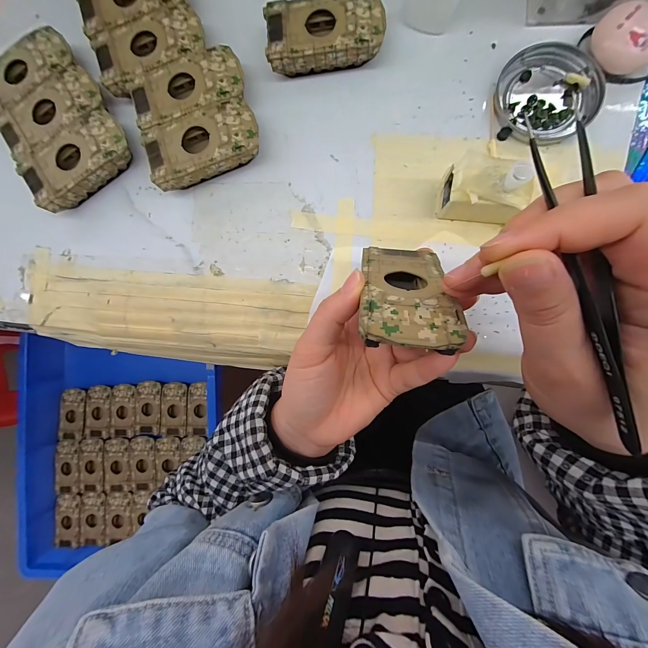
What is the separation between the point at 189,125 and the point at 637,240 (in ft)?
0.979

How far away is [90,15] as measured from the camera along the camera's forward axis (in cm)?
25.9

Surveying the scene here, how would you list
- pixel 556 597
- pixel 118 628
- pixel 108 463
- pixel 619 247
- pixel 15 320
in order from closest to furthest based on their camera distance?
pixel 619 247, pixel 118 628, pixel 556 597, pixel 15 320, pixel 108 463

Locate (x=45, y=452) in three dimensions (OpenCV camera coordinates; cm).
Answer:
(-52.9, 24.4, 55.1)

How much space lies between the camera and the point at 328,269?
0.251m

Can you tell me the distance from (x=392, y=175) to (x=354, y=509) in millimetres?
269

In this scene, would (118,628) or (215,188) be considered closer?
(118,628)

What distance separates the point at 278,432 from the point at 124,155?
0.902 ft

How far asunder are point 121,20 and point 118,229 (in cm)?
18.0

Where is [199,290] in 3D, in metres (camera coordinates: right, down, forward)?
(-0.111, -0.030, 0.259)

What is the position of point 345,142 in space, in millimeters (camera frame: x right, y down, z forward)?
(19, -159, 255)

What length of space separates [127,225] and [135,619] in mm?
283

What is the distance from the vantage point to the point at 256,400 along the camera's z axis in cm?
20.9

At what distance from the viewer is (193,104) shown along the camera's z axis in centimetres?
24.4

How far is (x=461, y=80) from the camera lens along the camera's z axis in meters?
0.249

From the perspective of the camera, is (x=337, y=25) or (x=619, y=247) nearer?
(x=619, y=247)

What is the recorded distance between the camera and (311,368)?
17.2 centimetres

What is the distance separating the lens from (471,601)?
0.133 m

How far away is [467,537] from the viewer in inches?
7.77

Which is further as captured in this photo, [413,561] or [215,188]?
[215,188]

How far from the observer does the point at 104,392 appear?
55.9 centimetres

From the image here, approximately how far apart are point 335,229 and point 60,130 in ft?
0.848

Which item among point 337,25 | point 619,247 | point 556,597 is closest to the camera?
point 619,247
